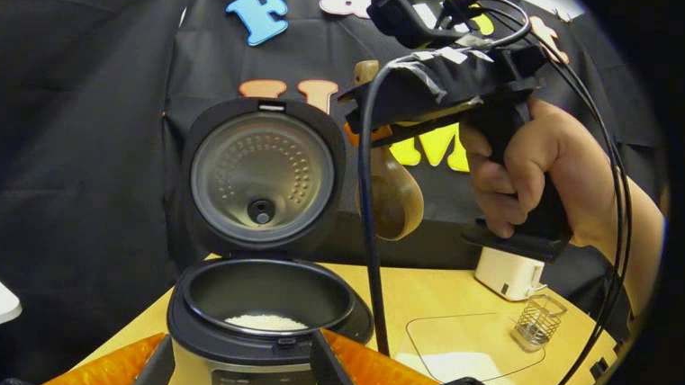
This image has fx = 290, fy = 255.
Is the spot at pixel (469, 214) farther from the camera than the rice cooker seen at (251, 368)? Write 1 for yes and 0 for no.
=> 1
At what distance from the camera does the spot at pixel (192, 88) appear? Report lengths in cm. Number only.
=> 81.1
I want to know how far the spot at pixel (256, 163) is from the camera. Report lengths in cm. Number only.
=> 35.2
